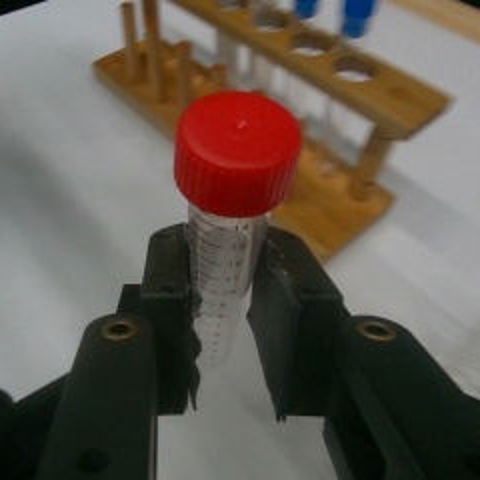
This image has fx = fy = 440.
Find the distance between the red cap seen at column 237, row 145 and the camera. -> 5.7 cm.
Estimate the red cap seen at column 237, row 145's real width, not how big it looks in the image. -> 1.6 cm.
